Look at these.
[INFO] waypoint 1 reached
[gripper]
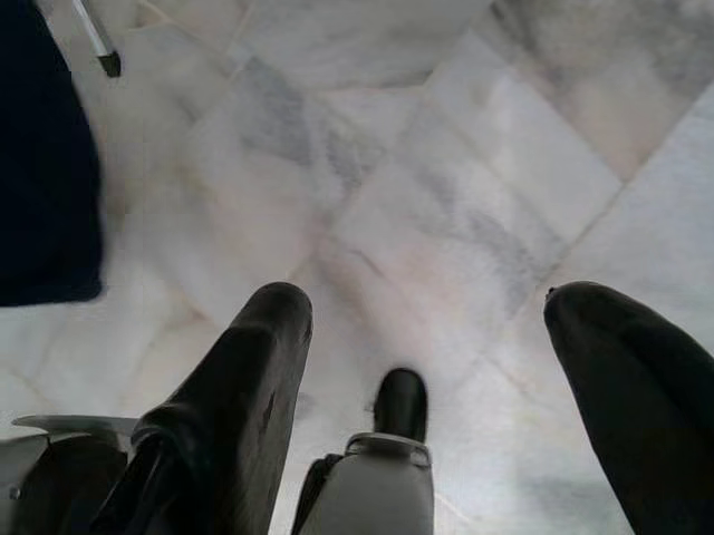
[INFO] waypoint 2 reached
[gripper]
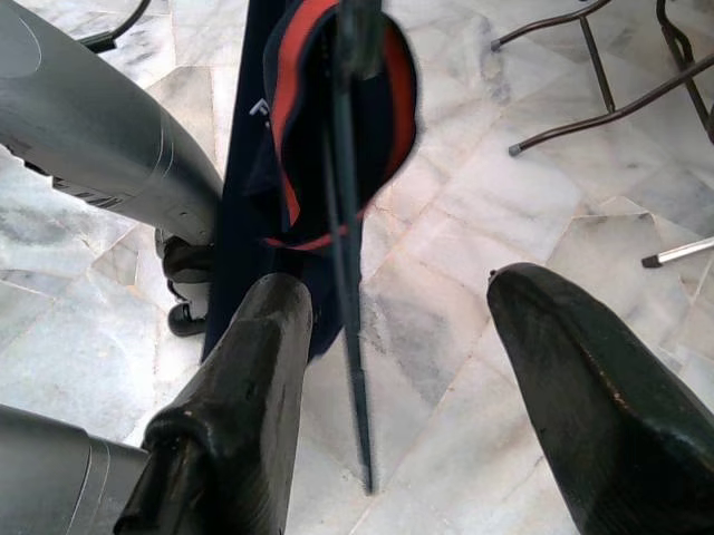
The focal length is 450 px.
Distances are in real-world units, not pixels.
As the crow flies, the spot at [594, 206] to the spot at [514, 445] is 23.8 inches.
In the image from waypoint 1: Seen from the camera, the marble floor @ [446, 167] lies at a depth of 25.3 inches.
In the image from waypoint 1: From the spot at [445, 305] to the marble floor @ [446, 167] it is 7.8 inches.
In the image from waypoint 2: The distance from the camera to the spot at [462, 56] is 50.0 inches.
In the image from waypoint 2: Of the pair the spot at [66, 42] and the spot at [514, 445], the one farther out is the spot at [514, 445].
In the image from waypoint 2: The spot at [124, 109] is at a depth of 12.7 inches.
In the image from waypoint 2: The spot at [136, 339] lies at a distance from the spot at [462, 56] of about 43.5 inches.
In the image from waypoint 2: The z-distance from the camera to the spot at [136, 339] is 32.8 inches.
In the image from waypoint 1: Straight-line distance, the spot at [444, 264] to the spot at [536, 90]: 11.0 inches.
